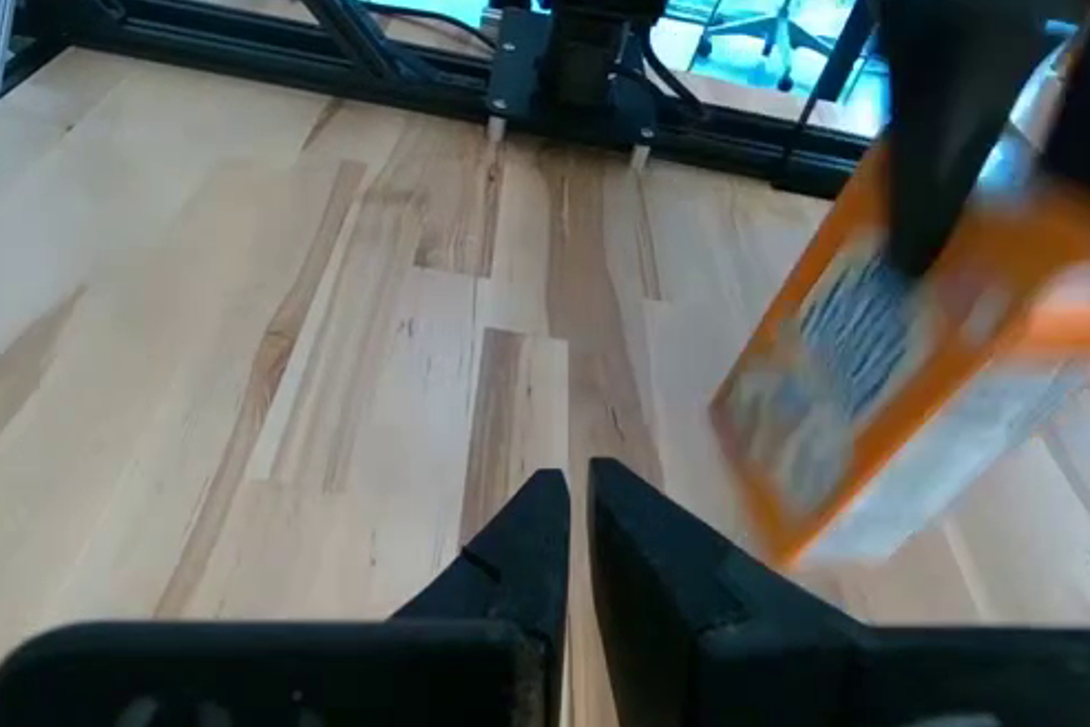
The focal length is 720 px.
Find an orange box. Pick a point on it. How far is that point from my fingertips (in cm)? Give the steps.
Where the fingertips would meet: at (582, 482), depth ≈ 10.9 cm
Orange box: at (894, 381), depth ≈ 19.3 cm
Ahead = object depth - fingertip depth = 19.3 - 10.9 = 8.4 cm
Right of the fingertips ≈ 9.3 cm
Down from the fingertips ≈ -1.3 cm
Straight-line distance = sqrt(ahead^2 + right^2 + down^2) = sqrt(8.4^2 + 9.3^2 + (-1.3)^2) = 12.6 cm
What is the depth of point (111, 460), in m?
0.28
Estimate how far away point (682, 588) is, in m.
0.07
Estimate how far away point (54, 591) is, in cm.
24.0
